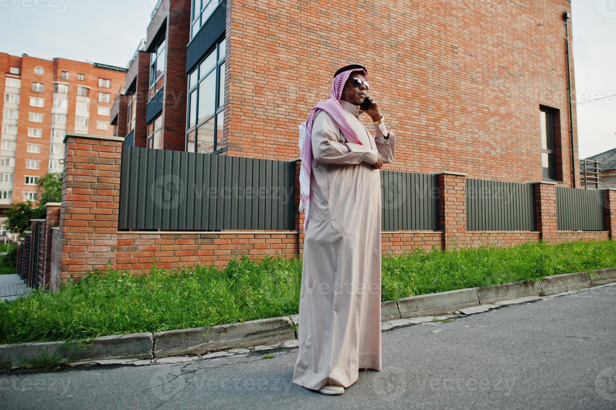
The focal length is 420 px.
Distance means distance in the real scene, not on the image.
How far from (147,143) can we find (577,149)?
15863 mm

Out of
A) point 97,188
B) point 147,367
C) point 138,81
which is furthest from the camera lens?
point 138,81

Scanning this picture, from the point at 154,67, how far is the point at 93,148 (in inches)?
466

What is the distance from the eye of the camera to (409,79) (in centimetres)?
1149

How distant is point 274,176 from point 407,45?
21.3ft

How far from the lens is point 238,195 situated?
283 inches

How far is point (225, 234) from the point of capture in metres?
6.84

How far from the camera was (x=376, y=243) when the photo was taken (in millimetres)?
3047

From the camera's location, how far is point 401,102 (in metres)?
11.3

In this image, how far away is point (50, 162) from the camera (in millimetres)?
63000

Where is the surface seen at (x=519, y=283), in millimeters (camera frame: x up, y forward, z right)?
(-1199, 6426, 3218)

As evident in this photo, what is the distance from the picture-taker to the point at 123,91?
21.4 meters

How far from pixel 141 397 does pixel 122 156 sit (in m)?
4.30

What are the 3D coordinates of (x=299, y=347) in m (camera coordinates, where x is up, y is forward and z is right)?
(-0.95, 2.81, -0.06)

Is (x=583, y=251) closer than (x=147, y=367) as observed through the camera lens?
No

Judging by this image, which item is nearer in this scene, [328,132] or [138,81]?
[328,132]

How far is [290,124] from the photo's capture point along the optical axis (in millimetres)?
9594

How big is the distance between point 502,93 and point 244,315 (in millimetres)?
12143

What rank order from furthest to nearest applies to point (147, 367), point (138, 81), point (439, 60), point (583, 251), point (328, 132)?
point (138, 81) > point (439, 60) > point (583, 251) > point (147, 367) > point (328, 132)

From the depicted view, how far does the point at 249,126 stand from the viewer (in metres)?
9.12

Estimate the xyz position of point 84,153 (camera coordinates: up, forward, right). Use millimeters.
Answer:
(709, 5852, -3093)

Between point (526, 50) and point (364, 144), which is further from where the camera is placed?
point (526, 50)

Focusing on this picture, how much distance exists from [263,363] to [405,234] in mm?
5727
